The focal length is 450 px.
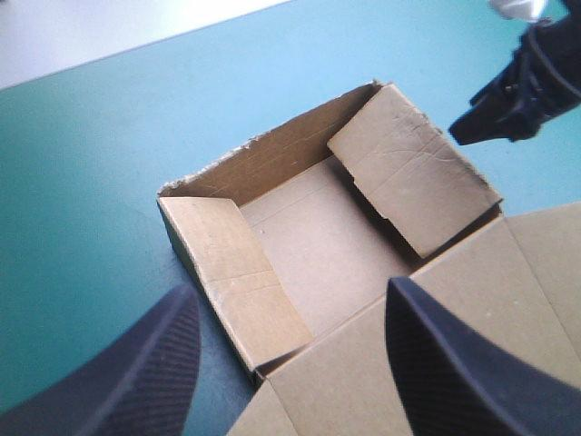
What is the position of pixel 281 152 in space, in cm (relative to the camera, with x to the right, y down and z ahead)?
(-0.5, -4.6, 47.6)

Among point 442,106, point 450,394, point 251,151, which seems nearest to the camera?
point 450,394

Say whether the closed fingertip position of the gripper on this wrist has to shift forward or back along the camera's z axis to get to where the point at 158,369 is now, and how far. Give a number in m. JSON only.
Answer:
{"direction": "back", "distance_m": 0.033}

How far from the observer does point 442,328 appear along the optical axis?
0.089m

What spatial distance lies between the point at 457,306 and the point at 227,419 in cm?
23.9

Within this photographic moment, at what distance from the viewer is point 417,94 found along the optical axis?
64.8 cm

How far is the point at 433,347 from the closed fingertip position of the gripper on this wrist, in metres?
0.043

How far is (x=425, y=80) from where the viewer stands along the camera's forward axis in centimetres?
66.3

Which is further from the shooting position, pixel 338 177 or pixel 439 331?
pixel 338 177

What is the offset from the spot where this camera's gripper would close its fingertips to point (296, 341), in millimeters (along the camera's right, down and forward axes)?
(7, 106, 302)

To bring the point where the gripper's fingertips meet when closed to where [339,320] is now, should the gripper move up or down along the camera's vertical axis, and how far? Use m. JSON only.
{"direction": "down", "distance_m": 0.100}

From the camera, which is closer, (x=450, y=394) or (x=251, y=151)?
(x=450, y=394)

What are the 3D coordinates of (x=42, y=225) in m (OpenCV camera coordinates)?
(-0.274, 0.034, 0.507)

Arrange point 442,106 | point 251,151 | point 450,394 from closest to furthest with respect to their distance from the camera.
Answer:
point 450,394 → point 251,151 → point 442,106

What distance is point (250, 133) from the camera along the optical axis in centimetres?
59.3

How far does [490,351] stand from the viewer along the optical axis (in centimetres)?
8.0

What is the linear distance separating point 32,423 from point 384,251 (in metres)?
0.481

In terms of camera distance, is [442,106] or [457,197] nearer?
[457,197]

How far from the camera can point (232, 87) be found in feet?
2.066

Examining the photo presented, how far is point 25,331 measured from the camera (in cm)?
45.5

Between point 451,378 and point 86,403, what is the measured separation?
0.059 metres

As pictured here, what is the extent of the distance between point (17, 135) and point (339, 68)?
43.7cm

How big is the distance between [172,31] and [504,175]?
1.679ft

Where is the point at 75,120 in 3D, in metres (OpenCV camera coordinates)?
(-0.270, -0.097, 0.580)

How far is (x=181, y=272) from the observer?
1.622 ft

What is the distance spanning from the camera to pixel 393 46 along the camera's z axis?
0.695m

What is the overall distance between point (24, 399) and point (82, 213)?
0.195 meters
